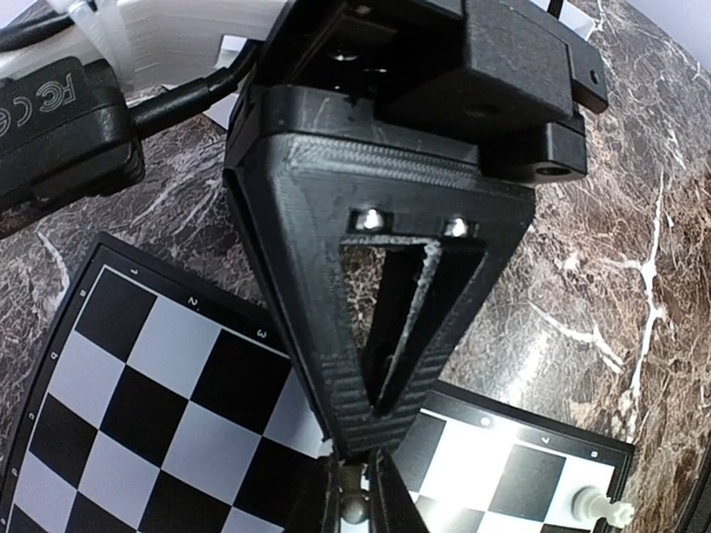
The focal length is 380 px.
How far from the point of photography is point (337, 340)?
0.252ft

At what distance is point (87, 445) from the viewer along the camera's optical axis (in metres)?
0.121

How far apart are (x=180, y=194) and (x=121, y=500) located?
14.5 centimetres

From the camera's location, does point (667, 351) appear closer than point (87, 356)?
No

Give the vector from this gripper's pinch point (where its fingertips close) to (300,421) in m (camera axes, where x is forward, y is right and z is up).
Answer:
(0.042, -0.020, -0.003)

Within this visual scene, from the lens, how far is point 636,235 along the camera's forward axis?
0.195 meters

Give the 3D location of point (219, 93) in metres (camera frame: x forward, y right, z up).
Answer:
(0.077, -0.028, 0.039)

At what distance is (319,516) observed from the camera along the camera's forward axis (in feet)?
0.207

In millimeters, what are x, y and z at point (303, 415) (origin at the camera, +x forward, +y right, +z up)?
(135, -16, -55)

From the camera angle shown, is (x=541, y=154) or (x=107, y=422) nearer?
(x=541, y=154)

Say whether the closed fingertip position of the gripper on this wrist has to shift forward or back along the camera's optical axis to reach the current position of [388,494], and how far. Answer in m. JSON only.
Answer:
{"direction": "back", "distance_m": 0.022}

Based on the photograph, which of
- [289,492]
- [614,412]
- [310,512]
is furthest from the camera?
[614,412]

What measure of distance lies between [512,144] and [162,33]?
7.6 centimetres

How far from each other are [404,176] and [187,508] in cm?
14.1

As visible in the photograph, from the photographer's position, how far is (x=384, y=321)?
0.103 metres

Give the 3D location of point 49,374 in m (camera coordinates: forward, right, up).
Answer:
(0.128, -0.131, -0.047)

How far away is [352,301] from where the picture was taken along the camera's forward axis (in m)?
0.168

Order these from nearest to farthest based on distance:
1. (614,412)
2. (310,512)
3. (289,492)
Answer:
(310,512) < (289,492) < (614,412)

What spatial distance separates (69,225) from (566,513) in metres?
0.284

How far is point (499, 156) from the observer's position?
0.074 m

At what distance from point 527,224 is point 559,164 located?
0.022m

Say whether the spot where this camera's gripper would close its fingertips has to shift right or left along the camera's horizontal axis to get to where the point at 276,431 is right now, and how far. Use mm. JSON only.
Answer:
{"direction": "left", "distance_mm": 29}

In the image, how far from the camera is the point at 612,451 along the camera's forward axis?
5.38 inches

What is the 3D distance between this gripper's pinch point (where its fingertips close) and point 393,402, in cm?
2.3

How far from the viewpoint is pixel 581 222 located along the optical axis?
19.3cm

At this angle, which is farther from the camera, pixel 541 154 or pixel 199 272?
pixel 199 272

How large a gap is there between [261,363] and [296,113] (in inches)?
4.12
